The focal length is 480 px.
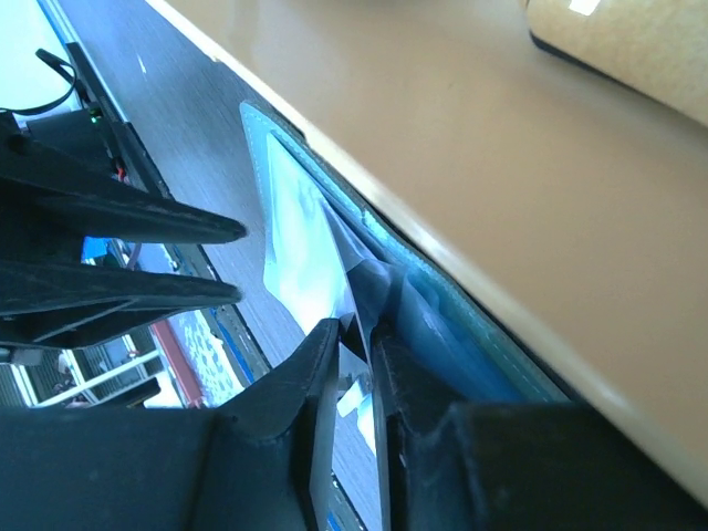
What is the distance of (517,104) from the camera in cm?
8.3

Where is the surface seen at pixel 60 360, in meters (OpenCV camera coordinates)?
(-2.302, 0.743, 3.757)

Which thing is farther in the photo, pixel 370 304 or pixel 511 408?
pixel 370 304

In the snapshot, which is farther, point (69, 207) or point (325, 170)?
point (69, 207)

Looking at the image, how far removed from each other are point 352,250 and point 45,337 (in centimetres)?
13.6

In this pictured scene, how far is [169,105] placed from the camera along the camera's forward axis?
0.269m

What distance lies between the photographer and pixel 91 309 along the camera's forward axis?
0.179 metres

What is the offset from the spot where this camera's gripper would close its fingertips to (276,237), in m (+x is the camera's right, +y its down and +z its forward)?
(-0.029, -0.030, 0.030)

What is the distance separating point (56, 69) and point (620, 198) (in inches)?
20.74

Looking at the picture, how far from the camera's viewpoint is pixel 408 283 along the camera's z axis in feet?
0.393

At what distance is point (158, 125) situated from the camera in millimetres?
309

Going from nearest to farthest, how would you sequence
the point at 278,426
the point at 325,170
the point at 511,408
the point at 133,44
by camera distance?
the point at 511,408 → the point at 278,426 → the point at 325,170 → the point at 133,44

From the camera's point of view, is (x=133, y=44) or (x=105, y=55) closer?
(x=133, y=44)

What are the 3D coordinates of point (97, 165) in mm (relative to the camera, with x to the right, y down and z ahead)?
(-225, -88, 424)

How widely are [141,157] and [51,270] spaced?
272mm

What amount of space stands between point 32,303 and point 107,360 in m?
4.037

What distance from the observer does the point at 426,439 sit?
4.1cm

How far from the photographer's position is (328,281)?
0.147 meters

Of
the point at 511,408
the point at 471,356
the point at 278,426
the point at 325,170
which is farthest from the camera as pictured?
the point at 325,170

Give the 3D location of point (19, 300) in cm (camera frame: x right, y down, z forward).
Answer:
(-10.4, 1.1, 14.9)

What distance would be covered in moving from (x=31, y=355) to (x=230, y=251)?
114mm

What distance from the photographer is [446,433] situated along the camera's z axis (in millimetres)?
41

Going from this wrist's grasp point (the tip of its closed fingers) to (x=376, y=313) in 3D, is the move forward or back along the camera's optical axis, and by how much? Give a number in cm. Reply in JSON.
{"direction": "back", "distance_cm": 2.3}

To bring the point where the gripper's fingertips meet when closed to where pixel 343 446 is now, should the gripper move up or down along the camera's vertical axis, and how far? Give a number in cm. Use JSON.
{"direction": "down", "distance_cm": 7.5}

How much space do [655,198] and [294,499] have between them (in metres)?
0.066

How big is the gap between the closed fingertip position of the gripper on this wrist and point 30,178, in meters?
0.116

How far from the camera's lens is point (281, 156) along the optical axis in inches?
6.00
